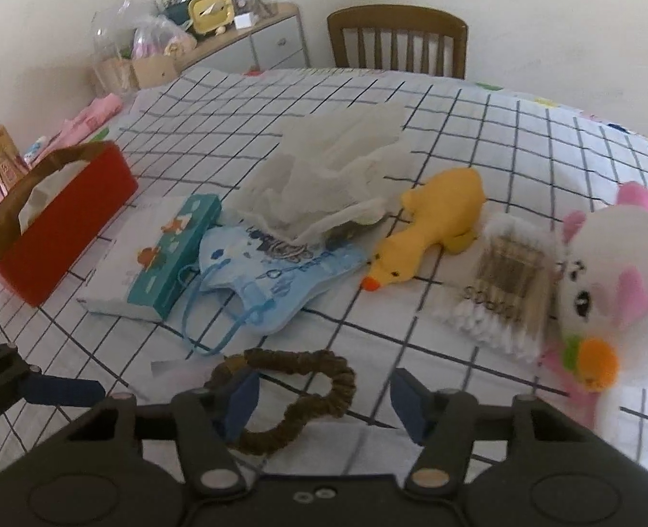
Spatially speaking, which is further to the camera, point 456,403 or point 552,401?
point 552,401

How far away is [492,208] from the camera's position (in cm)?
24.8

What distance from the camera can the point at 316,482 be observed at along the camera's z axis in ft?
0.174

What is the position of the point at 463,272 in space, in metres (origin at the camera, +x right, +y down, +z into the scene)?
(0.087, 0.005, 0.213)

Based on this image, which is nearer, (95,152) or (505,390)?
(505,390)

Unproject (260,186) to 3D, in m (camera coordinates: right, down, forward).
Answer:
(-0.052, -0.064, 0.290)

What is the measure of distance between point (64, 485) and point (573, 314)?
0.637 feet

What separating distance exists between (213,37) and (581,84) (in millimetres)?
1099

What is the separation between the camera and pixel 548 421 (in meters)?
0.070

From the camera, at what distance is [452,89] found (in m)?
0.402

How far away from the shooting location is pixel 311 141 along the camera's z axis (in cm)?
31.2

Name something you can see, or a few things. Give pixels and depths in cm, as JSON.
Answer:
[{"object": "table", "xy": [479, 124], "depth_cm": 33.5}]

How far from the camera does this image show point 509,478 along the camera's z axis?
0.049 meters

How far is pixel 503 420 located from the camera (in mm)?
74

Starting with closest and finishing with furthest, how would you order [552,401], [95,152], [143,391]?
[552,401], [143,391], [95,152]

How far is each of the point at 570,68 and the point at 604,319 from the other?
3.596 feet

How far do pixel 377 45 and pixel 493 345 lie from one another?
1085mm

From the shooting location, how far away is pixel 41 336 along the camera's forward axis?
9.20 inches
